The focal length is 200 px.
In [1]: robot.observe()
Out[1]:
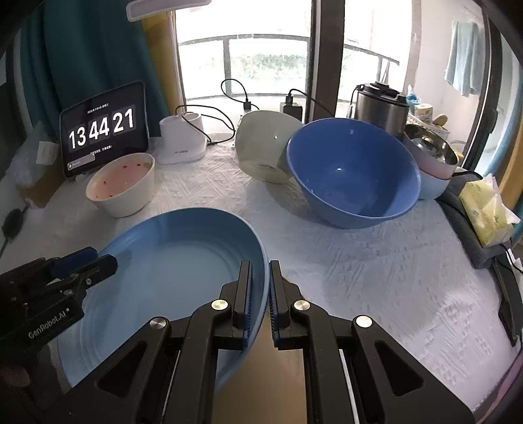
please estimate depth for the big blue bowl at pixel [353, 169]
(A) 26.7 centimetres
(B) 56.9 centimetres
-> (A)
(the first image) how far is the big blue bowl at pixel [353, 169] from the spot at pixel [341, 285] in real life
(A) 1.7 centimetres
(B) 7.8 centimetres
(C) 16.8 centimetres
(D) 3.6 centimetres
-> (C)
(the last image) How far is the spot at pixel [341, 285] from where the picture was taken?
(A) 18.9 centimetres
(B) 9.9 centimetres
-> (A)
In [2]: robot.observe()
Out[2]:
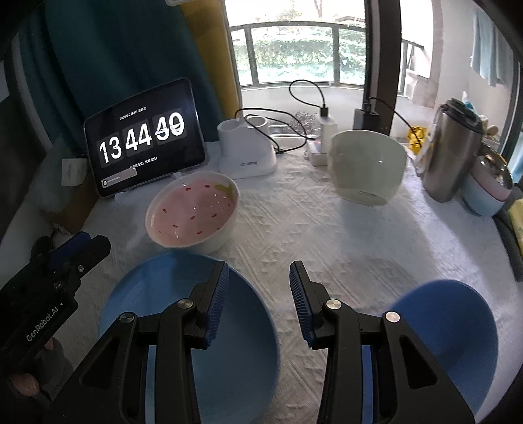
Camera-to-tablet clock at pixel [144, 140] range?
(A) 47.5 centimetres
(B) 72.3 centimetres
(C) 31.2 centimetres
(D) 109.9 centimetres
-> (C)
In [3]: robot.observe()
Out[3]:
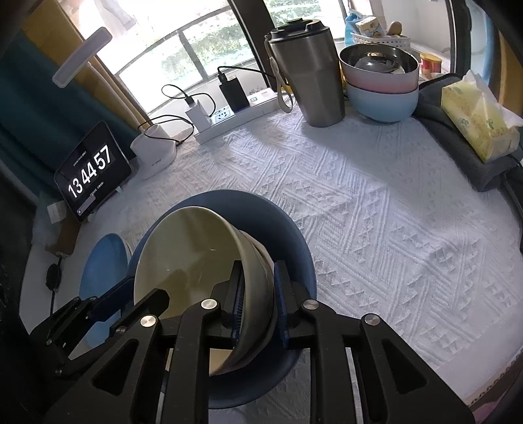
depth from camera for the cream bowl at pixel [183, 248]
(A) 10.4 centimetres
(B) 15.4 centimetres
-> (B)
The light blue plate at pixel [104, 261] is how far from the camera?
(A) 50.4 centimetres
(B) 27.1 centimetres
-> (B)
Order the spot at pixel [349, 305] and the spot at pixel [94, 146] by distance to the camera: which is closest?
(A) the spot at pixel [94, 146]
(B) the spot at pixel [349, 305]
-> (B)
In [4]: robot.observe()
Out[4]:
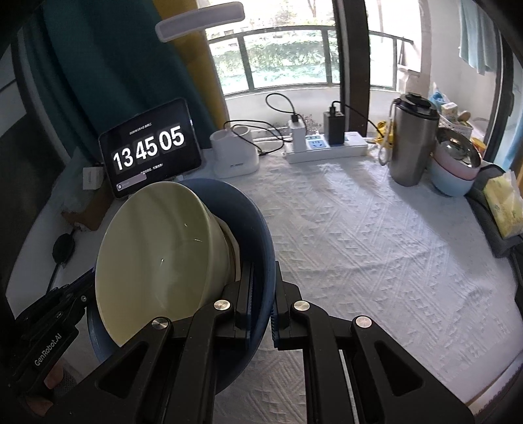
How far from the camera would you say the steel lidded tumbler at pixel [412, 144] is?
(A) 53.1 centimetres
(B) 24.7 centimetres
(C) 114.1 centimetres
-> (B)
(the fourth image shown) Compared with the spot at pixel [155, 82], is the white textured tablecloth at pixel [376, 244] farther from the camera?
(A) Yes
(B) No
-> (B)
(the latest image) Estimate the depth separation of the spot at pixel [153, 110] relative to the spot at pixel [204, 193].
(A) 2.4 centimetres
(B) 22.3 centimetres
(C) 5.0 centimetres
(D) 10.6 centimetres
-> (B)
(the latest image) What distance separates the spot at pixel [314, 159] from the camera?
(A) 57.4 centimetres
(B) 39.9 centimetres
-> (B)
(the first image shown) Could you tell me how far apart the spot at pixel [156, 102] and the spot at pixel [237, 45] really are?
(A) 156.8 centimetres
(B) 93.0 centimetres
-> (A)
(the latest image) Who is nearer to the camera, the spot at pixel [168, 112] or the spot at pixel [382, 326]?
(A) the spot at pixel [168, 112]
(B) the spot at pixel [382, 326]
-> (B)
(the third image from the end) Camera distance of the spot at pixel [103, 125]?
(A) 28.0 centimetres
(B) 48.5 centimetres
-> (A)
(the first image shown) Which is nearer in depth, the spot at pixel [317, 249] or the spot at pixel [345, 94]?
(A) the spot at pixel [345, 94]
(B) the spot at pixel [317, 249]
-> (B)
